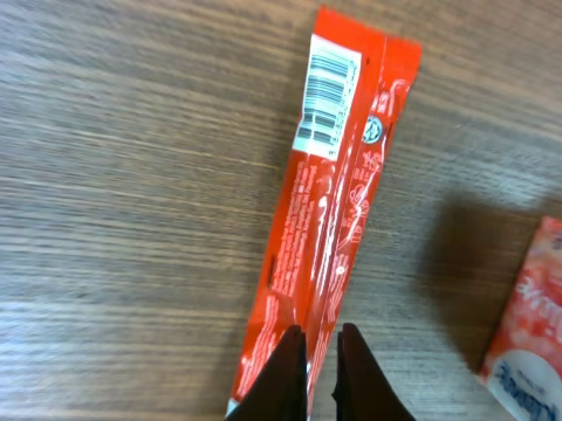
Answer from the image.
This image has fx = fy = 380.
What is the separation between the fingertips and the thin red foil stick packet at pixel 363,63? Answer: 77 mm.
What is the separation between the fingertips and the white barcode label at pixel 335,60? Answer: 76 mm.
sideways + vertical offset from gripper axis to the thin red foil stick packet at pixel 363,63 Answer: 12 mm to the right and 63 mm up.
